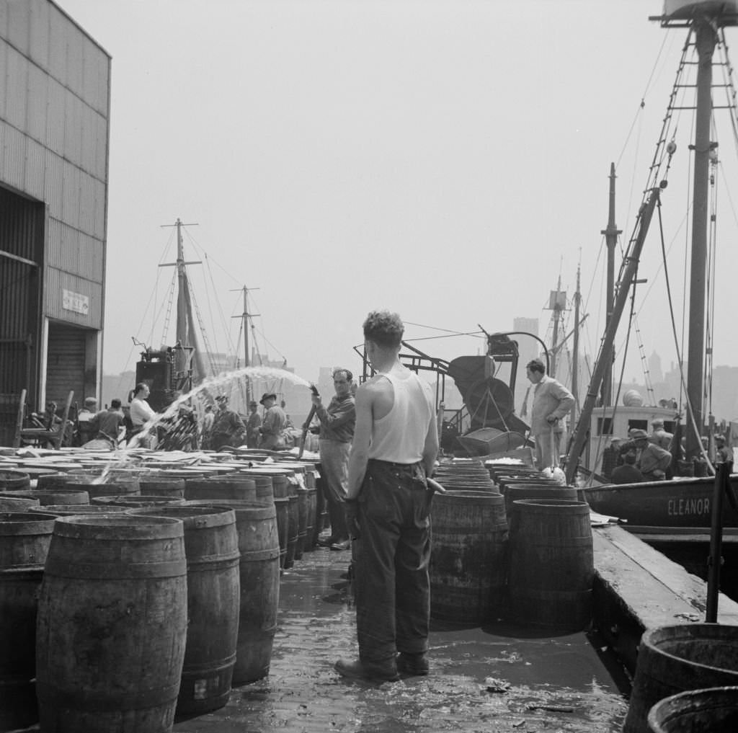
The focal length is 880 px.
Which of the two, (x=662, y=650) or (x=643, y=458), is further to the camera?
(x=643, y=458)

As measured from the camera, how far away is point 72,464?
809cm

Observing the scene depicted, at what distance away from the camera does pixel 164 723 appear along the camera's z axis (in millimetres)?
3752

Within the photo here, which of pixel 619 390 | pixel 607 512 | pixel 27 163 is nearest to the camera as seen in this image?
pixel 607 512

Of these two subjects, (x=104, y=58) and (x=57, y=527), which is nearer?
(x=57, y=527)

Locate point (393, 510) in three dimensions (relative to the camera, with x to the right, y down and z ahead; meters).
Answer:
(0.14, 0.81, 4.98)

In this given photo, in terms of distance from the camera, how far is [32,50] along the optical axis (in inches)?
996

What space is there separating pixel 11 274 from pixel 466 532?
22.6m

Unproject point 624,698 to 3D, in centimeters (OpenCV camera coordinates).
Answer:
(140, 181, 482)

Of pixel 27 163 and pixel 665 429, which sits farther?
pixel 27 163

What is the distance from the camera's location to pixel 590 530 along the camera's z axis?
21.2 feet

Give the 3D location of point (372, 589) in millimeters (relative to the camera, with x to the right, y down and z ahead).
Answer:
(18, 1259, 4984)

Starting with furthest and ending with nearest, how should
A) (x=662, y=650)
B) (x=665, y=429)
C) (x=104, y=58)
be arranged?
(x=104, y=58), (x=665, y=429), (x=662, y=650)

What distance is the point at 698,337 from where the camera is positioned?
17328 mm

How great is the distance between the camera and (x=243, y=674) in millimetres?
4742

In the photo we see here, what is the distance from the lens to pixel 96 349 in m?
29.1

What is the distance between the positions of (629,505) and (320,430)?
5.15 meters

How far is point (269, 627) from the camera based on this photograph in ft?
15.9

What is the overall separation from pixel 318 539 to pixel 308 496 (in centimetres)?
105

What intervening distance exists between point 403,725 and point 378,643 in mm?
739

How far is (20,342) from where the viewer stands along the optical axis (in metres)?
25.5

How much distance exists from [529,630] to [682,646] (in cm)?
364

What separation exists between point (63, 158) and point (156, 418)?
1430 cm
